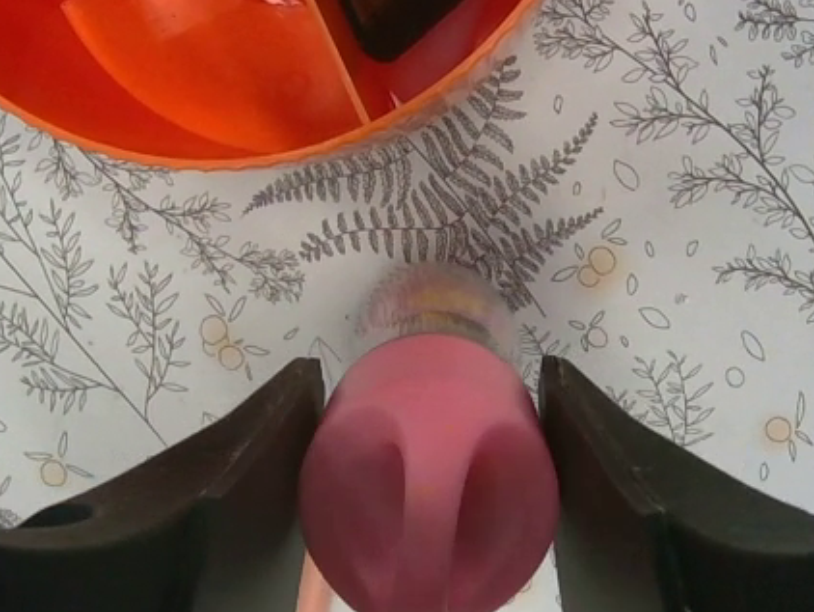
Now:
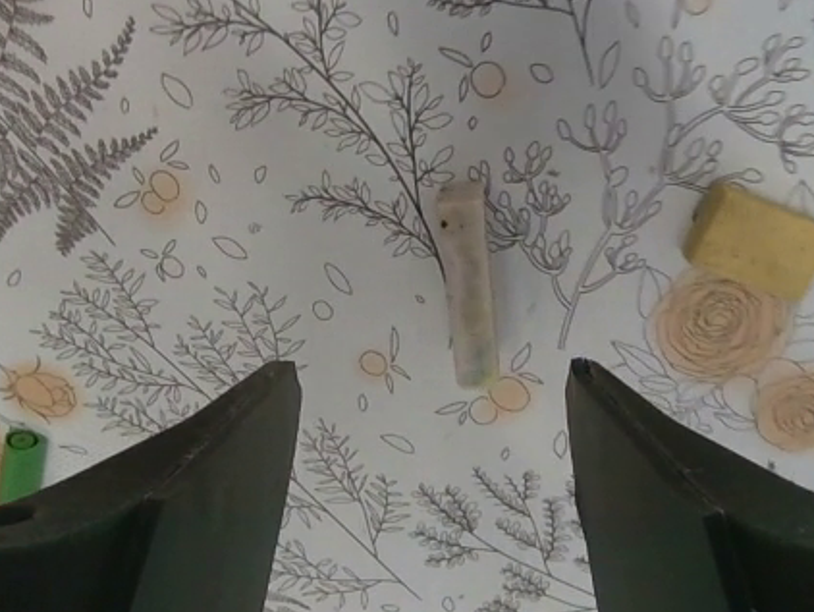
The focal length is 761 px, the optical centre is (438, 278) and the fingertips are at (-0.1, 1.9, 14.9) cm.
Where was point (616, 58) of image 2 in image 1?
out of view
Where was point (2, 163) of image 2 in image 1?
[454, 242]
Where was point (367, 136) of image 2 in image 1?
[792, 212]
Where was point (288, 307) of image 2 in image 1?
[702, 375]
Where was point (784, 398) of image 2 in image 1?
out of view
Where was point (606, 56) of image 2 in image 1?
out of view
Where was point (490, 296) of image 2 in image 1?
out of view
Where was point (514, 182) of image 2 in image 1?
out of view
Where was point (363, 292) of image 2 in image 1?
[775, 358]
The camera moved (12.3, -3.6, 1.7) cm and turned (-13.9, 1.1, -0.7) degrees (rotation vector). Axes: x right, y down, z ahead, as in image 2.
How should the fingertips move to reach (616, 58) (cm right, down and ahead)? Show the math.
In image 1: out of view, so can't triangulate
Estimated depth: about 19.2 cm
Right of the camera = (x - centre x) * depth / focal length = (616 - 438) * 19.2 / 761 = 4.5 cm
Down from the camera = (y - centre y) * depth / focal length = (58 - 278) * 19.2 / 761 = -5.6 cm
From the fingertips = (right, down, depth) - fingertips = (4.5, -5.6, 19.2) - (-0.1, 1.9, 14.9) = (4.6, -7.5, 4.3) cm
Would the fingertips close on that exact spot? no
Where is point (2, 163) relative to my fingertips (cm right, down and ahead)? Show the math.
In image 1: (454, 242)
Lens distortion: small
Without the rotation = (454, 242) rotated by (13.9, -1.1, 0.7) degrees = (441, 51)
Parallax in x = 441 - 2 = 439 px
Pixels from centre = 441 - 438 = 3 px
Depth = (focal length * move right - pixels from centre * move ahead) / parallax = (761 * 12.3 - 3 * 1.7) / 439 = (9360.3 - 5.1) / 439 = 9355.2 / 439 = 21.3 cm
Right of the camera = (x - centre x) * depth / focal length = (2 - 438) * 21.3 / 761 = -12.2 cm
Down from the camera = (y - centre y) * depth / focal length = (163 - 278) * 21.3 / 761 = -3.2 cm
From the fingertips = (right, down, depth) - fingertips = (-12.2, -3.2, 21.3) - (-0.1, 1.9, 14.9) = (-12.1, -5.1, 6.4) cm
Would the fingertips close on that exact spot? no
